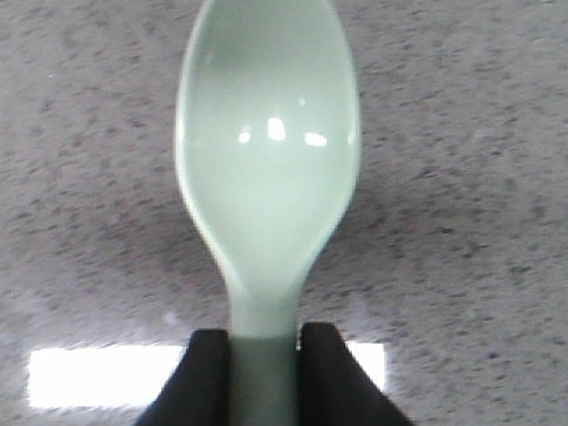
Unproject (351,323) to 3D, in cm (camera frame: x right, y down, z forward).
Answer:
(2.7, 4.5, 26.1)

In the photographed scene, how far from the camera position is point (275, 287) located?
0.12m

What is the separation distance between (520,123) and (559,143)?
0.02 m

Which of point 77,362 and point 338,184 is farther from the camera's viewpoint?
point 77,362

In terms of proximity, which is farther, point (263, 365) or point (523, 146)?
point (523, 146)

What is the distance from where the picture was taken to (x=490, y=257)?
10.42 inches

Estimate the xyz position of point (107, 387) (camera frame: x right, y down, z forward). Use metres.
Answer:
(-0.070, 0.069, 0.255)

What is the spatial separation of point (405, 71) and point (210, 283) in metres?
0.12

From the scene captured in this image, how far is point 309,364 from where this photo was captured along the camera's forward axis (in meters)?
0.10

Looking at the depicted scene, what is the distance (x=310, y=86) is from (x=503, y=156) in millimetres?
166

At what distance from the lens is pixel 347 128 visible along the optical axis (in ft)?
0.41

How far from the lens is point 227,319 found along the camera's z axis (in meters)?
0.26

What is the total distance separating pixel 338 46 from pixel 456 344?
172 millimetres

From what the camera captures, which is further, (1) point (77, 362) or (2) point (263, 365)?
(1) point (77, 362)

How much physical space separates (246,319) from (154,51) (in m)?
0.17

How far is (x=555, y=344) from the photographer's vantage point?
0.27 m

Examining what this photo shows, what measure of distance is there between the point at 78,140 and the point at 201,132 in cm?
15.4

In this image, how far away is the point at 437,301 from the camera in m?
0.26

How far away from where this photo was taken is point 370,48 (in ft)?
0.87

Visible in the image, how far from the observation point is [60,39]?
0.26 m

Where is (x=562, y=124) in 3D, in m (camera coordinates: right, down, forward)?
(0.113, -0.036, 0.268)
